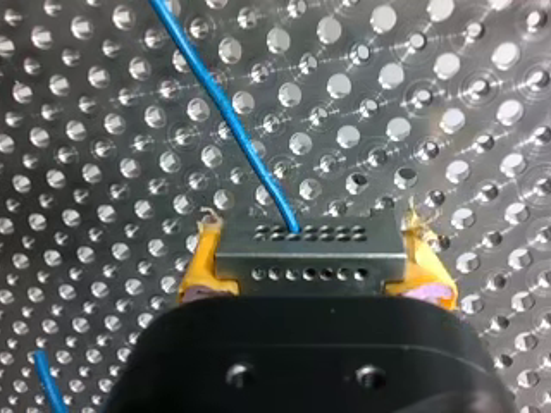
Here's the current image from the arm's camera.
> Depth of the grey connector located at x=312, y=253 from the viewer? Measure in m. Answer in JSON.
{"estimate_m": 0.122}
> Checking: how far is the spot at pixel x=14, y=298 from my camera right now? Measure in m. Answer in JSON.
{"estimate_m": 0.291}
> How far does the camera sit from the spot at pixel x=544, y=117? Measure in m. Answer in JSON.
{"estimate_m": 0.184}
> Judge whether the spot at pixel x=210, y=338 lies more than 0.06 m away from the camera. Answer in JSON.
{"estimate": true}
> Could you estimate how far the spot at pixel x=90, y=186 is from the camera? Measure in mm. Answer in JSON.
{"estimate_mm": 249}
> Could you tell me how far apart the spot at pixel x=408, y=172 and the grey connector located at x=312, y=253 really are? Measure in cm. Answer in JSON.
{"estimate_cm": 9.7}
